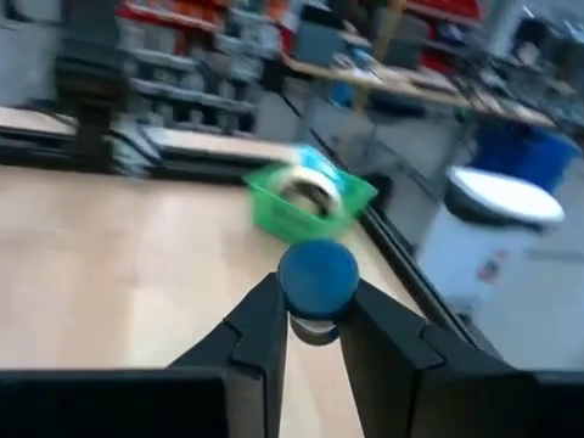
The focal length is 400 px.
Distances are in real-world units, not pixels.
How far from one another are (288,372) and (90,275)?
0.640ft

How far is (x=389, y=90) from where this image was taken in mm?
2128

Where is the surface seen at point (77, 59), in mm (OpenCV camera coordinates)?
(-234, -174, 414)

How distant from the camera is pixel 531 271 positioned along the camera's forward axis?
2424 millimetres

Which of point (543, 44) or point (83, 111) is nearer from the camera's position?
point (83, 111)

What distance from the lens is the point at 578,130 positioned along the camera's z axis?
4.501 metres

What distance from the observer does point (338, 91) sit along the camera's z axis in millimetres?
3843

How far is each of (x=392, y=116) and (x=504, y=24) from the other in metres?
2.532

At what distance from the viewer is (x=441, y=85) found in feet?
8.463

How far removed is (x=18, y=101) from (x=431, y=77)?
2.635m

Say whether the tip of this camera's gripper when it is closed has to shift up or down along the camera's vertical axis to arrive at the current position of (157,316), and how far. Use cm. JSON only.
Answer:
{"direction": "down", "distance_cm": 6.4}

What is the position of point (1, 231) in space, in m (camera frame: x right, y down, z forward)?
(-0.277, 0.012, 0.358)

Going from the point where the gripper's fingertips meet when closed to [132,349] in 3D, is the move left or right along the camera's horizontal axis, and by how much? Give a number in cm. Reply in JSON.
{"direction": "left", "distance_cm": 12.8}

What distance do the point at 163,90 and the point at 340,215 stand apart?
177.8 cm

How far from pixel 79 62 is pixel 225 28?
1652 mm

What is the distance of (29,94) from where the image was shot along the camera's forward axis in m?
2.328

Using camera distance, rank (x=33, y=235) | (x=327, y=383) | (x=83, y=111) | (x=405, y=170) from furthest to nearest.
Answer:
(x=405, y=170) > (x=83, y=111) > (x=33, y=235) > (x=327, y=383)

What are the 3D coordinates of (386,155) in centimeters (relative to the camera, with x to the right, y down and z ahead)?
(77.0, -52.5, 328.3)

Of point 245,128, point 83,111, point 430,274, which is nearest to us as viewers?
point 83,111

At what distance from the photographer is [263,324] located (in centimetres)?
7.3

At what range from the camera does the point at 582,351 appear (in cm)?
187.8

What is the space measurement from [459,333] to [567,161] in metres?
3.026

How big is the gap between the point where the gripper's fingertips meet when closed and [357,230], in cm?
44.7

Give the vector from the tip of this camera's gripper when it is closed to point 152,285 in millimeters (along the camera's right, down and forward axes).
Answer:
(-133, 42, 246)

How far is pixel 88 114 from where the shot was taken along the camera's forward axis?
459 millimetres

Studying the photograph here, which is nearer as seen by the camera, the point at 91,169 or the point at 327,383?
the point at 327,383

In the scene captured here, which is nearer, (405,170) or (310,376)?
(310,376)
